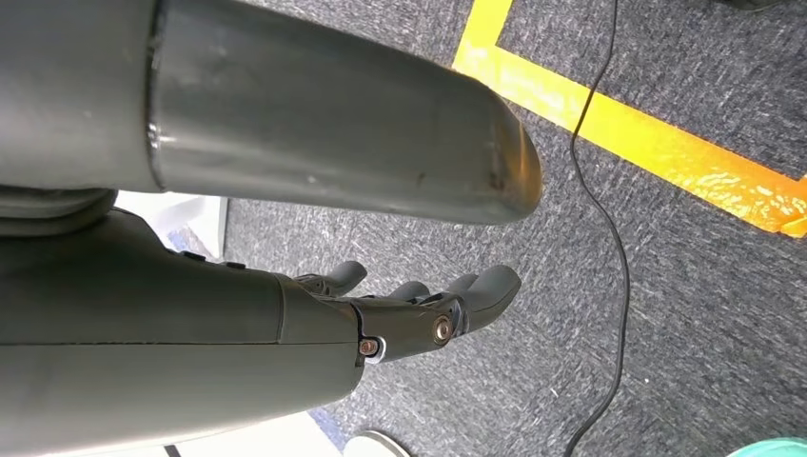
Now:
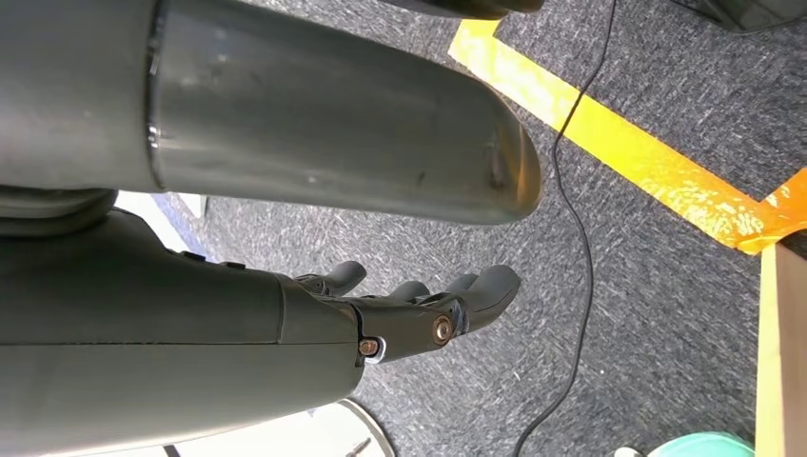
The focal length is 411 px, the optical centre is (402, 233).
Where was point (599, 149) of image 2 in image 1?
[616, 144]
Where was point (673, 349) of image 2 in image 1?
[723, 349]
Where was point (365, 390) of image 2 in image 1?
[396, 421]
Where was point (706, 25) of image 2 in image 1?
[715, 6]
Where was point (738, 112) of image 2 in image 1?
[762, 90]
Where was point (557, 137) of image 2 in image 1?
[572, 138]
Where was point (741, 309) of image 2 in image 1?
[794, 298]
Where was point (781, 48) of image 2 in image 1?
[799, 19]
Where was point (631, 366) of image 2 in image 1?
[678, 371]
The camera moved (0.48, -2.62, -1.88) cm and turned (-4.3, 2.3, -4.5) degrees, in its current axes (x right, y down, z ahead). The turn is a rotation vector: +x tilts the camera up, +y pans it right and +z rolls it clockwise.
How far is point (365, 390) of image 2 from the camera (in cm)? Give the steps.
Match in image 1: (396, 421)
Lens distortion: small
Corrected for the turn = (396, 421) rotated by (4.3, -2.3, 4.5) degrees = (367, 384)
Parallax in y = 384 − 390 = -6 px, too small to triangulate
Estimated depth ≈ 137.8 cm
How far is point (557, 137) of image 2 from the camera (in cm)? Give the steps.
Match in image 1: (572, 138)
Lens distortion: small
Corrected for the turn = (572, 138) rotated by (4.3, -2.3, 4.5) degrees = (564, 120)
Parallax in y = 120 − 137 = -17 px
Pixels from centre = 120 − 233 = -113 px
Depth = (focal length × move down − pixels from centre × move ahead) ÷ parallax = (411 × (-2.62) − (-113) × (-1.88)) ÷ (-17) = (-1076.82 − 212.44) ÷ (-17) = -1289.26 ÷ (-17) = 75.8 cm
